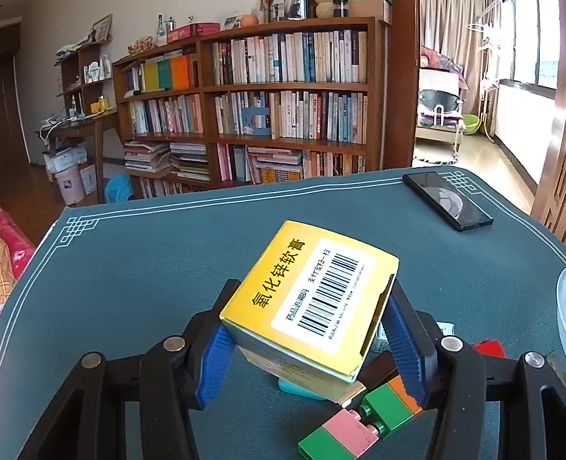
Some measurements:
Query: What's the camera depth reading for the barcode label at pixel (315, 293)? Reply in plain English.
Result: Along the camera's viewing axis, the barcode label at pixel (315, 293) is 8.6 cm out.
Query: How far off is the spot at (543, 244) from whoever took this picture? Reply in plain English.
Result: In camera coordinates, the spot at (543, 244) has a depth of 29.8 cm.
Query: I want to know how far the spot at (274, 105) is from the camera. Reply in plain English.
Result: The camera is separated from the spot at (274, 105) by 121.9 cm.
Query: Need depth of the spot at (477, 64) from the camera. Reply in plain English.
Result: The image puts the spot at (477, 64) at a depth of 329.2 cm.
